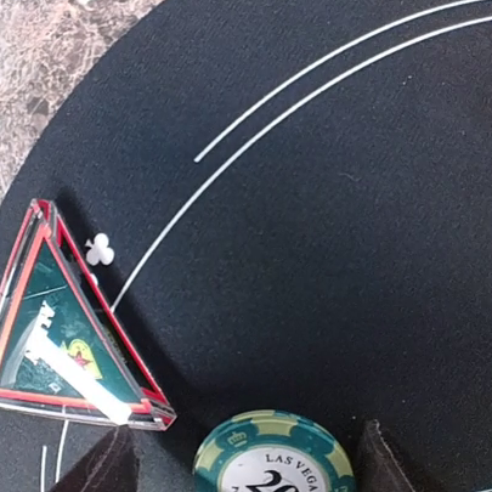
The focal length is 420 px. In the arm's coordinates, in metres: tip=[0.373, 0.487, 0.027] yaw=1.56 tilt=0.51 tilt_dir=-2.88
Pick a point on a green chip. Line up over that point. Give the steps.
Green chip: at (272, 470)
Where the gripper would land: (248, 451)
Offset right in the picture ≈ 0.006 m
Offset up in the picture ≈ -0.003 m
Picture right, in the arm's axes = (cos(yaw), sin(yaw)) = (cos(1.56), sin(1.56)) = (0.011, 1.000)
Picture up, in the arm's axes = (-sin(yaw), cos(yaw)) = (-1.000, 0.011)
Move = offset right · picture right + offset up · picture up = 0.006 · (0.011, 1.000) + (-0.003) · (-1.000, 0.011) = (0.003, 0.006) m
Target = tip + move = (0.373, 0.487) + (0.003, 0.006) = (0.376, 0.493) m
Distance to move = √(0.003² + 0.006²) = 0.007 m
Lined up before the move (within 0.02 m)? 0.007 < 0.02, so yes
